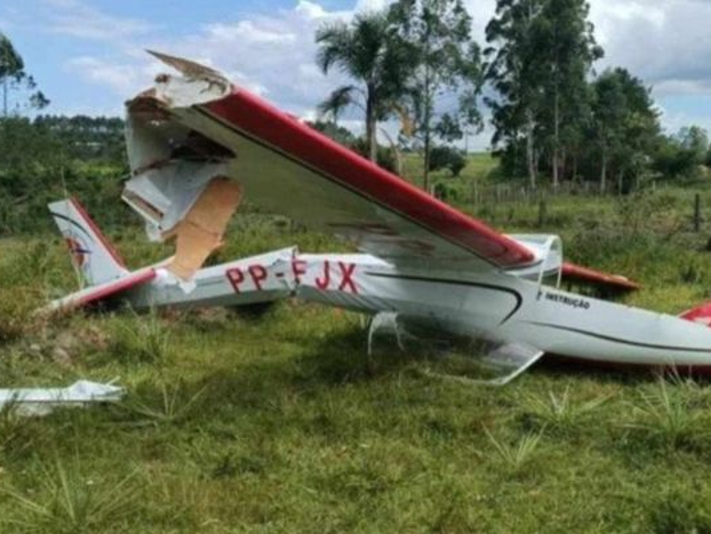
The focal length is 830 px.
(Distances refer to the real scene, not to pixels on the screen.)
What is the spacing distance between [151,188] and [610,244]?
9924 mm

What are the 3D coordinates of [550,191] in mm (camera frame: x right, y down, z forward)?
(9166, -3547, 38778)

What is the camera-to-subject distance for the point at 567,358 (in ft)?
20.8

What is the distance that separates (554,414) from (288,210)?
7.10ft

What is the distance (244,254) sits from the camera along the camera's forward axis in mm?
12904

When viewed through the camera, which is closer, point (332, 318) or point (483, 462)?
point (483, 462)

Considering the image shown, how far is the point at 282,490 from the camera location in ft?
12.8

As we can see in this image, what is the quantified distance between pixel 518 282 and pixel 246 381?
222 centimetres

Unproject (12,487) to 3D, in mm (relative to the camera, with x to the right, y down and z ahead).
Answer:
(-1640, 1056, 3961)

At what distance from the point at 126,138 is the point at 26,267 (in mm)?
6508

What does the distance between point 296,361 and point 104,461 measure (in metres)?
2.53

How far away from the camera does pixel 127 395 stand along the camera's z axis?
541 centimetres

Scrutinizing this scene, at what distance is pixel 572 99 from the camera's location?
34279 millimetres

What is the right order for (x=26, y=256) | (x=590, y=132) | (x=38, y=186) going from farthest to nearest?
(x=590, y=132) > (x=38, y=186) > (x=26, y=256)

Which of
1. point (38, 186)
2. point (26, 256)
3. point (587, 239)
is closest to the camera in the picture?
point (26, 256)

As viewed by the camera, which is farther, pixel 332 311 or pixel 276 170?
pixel 332 311

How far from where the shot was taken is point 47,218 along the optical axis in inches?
1092

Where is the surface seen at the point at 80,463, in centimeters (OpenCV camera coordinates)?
(-144, 103, 433)

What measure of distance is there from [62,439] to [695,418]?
3.54m

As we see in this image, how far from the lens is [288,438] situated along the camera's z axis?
15.4ft

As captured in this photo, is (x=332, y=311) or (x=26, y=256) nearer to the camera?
(x=332, y=311)

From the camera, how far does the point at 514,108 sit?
35.2 meters

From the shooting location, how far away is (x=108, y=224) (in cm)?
2509
